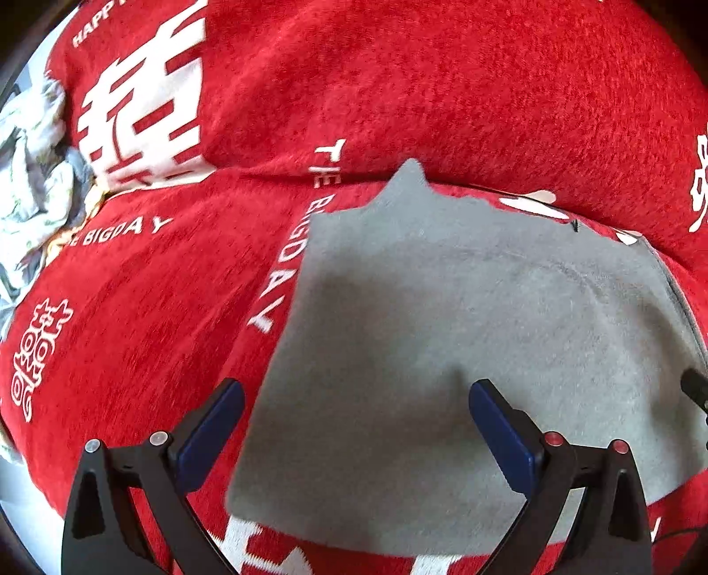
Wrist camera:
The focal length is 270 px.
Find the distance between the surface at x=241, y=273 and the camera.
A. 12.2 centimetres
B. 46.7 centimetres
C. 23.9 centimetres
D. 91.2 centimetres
C. 23.9 centimetres
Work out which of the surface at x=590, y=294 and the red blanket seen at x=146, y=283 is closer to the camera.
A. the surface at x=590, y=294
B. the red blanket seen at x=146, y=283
A. the surface at x=590, y=294
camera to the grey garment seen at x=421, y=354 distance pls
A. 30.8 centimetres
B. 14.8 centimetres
B. 14.8 centimetres
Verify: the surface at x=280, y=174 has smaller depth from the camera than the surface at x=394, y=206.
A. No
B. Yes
A. No
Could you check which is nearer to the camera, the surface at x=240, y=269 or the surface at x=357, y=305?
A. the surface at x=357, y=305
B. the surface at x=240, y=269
A. the surface at x=357, y=305
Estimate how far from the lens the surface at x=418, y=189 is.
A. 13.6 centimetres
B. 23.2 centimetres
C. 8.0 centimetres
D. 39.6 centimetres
B. 23.2 centimetres
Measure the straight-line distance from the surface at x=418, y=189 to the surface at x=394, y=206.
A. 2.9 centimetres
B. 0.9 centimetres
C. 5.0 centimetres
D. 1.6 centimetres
A. 2.9 centimetres
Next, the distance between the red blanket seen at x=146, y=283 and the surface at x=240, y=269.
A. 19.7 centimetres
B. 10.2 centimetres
B. 10.2 centimetres
